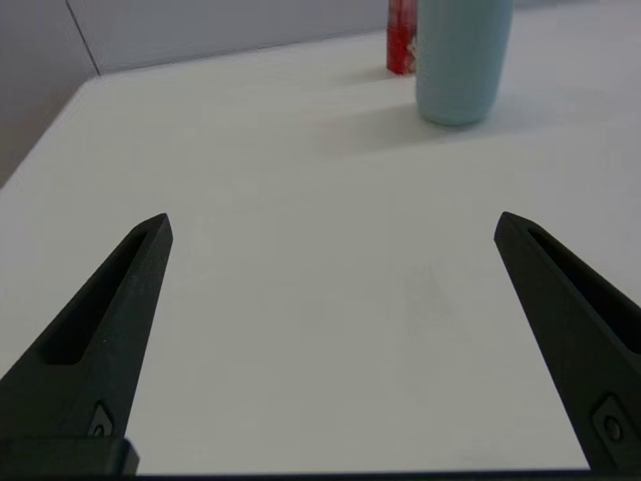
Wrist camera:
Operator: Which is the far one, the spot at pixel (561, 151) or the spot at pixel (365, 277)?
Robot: spot at pixel (561, 151)
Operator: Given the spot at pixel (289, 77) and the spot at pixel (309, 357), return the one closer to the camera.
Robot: spot at pixel (309, 357)
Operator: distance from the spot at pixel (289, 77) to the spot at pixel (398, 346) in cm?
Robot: 37.1
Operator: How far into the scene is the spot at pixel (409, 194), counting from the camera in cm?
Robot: 30.7
